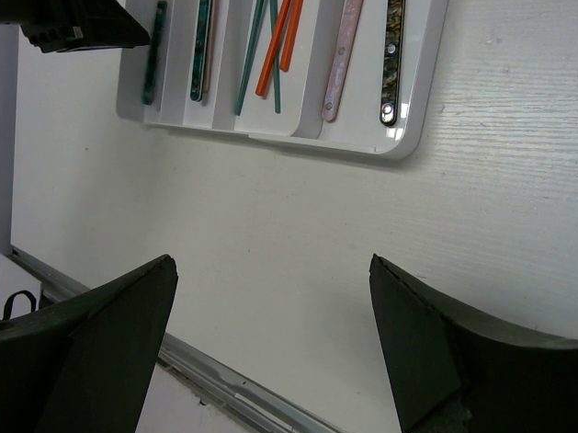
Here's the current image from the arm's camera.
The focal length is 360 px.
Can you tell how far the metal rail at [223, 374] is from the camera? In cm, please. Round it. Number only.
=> 40
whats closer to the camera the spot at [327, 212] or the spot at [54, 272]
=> spot at [327, 212]
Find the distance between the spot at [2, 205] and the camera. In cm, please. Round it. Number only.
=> 71
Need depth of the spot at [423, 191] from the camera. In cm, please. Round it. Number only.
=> 28
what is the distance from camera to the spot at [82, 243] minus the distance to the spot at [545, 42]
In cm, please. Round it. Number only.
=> 32
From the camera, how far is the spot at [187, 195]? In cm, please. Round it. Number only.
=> 42
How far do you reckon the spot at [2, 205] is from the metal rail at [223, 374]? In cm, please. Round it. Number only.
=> 62
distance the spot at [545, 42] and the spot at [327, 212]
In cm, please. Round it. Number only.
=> 19
